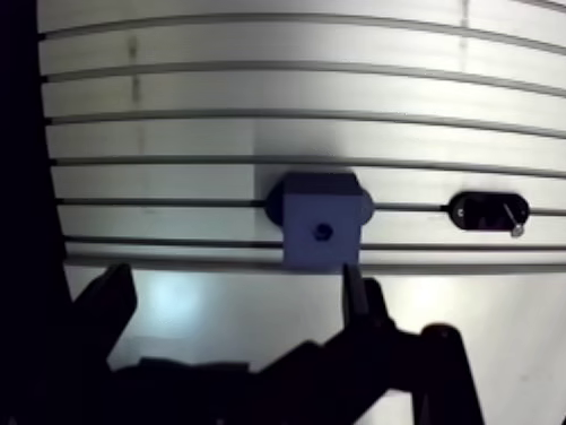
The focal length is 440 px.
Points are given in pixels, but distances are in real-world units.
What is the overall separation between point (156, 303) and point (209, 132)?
226 millimetres

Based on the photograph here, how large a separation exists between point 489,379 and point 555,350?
0.114 m

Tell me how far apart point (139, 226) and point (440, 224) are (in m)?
0.351

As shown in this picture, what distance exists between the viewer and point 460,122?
17.30 inches

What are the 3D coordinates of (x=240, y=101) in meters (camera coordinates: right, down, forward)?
(-0.045, -0.114, 0.434)

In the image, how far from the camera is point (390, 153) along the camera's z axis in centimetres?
44.9

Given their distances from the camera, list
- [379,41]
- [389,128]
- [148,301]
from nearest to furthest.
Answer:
[379,41]
[389,128]
[148,301]

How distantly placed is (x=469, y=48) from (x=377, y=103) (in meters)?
0.118

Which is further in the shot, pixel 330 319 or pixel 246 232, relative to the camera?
pixel 330 319

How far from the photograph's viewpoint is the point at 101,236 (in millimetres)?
506

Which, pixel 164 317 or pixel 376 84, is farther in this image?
pixel 164 317

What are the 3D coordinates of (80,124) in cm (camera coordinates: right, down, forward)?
(-23.1, -10.0, 44.7)

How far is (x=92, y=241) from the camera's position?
0.506 meters

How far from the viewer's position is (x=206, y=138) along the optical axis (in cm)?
45.0

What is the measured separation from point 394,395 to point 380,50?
0.461m

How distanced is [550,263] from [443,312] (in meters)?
0.165

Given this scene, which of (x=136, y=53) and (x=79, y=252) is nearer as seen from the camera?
(x=136, y=53)

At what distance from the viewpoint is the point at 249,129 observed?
0.446 m

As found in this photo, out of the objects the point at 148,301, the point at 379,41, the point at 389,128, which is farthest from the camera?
the point at 148,301

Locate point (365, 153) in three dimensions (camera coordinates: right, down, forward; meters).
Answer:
(0.087, -0.063, 0.451)

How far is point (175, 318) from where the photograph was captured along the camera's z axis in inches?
20.77

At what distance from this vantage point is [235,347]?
54.3 centimetres

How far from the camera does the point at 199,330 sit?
534 millimetres
